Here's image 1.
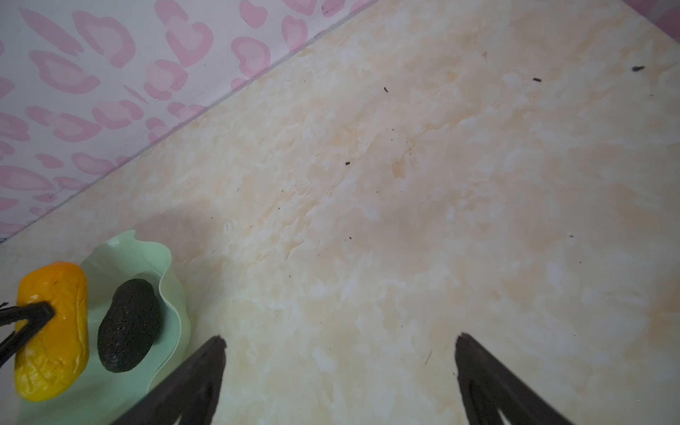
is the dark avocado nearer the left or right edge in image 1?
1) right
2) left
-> 2
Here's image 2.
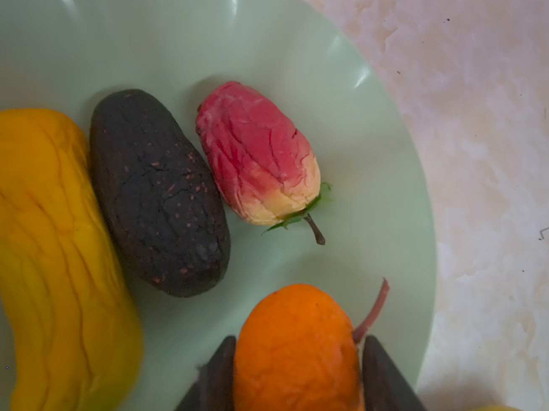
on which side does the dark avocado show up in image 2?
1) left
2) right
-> 1
